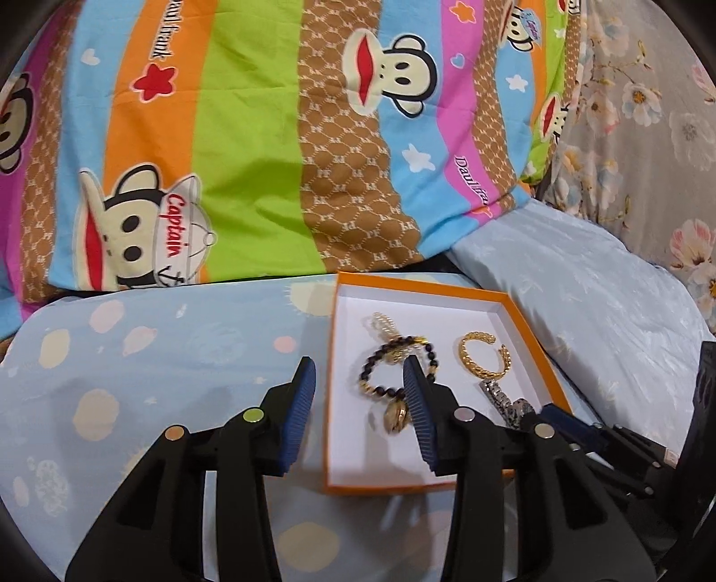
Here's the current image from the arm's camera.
how far away is the point at <291, 65> from the camera in this shot
I need it in meters. Reply in plain English.
Answer:
0.306 metres, roughly.
the point at <348, 242> vs the point at <505, 211>, which is further away
Reply in plain English.
Answer:
The point at <505, 211> lies farther out.
depth of the point at <275, 472>
I need it in meters. Reply in plain English.
Answer:
I'd estimate 0.064 metres.
How much distance separates the camera from the point at <448, 86> (meters)? Reply in plain English.
Answer:
Roughly 0.422 metres from the viewpoint.
Find the distance between the point at <308, 472> and the camera. I need it in meters. Reply in plain English.
Answer:
Around 0.149 metres.
distance camera the point at <194, 404>
I need it in meters. Reply in plain English.
Answer:
The point at <194, 404> sits about 0.166 metres away.
Not the pixel distance, the real one: how far is the point at <194, 404> from the point at <275, 472> (meters)? Reply in plain English.
Answer:
Around 0.145 metres.
